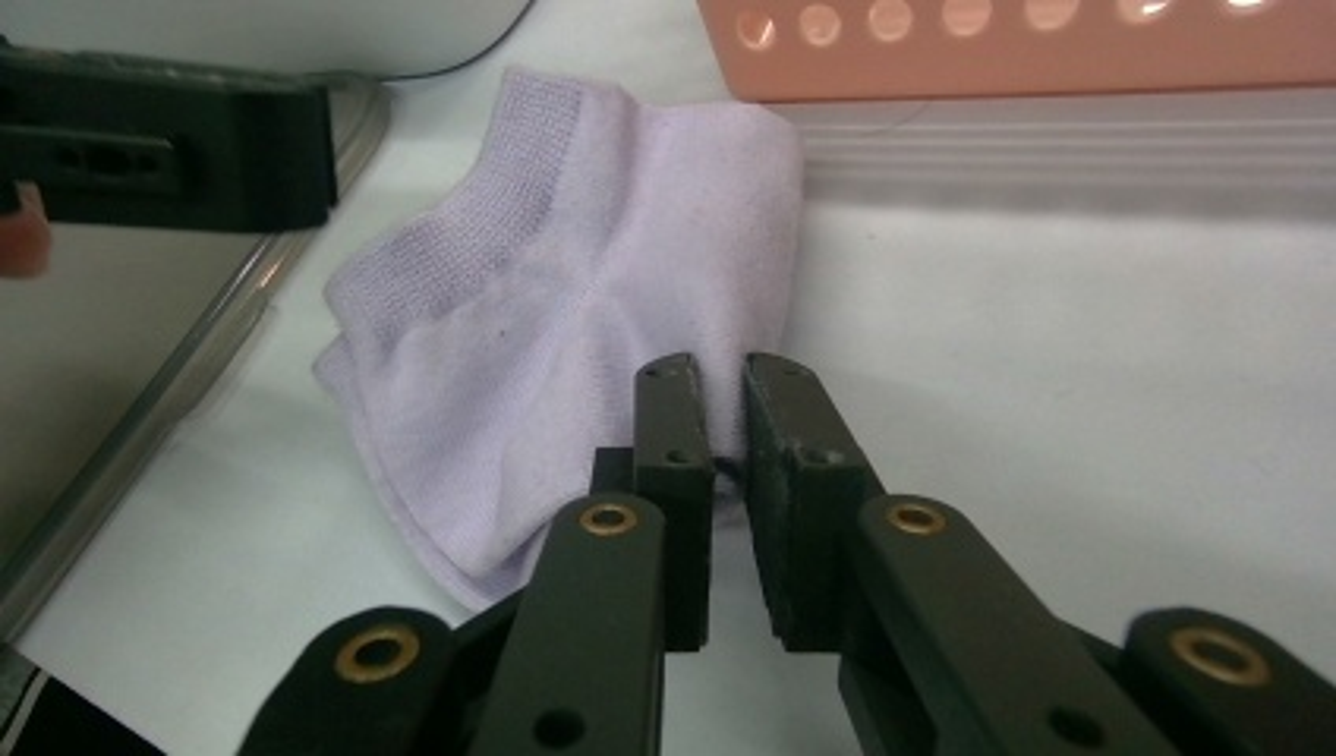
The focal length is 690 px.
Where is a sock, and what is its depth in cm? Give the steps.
Pixel: (597, 259)
Edges: (350, 429), (800, 156)
Size in the image = sqrt((800 - 350)^2 + (429 - 156)^2) = 526 px
True size: about 9.6 cm
Depth = focal length * true size / size in the image = 690 * 9.6 / 526 = 12.6 cm
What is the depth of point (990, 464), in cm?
11.0
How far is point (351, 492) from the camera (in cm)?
15.3
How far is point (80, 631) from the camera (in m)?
0.160
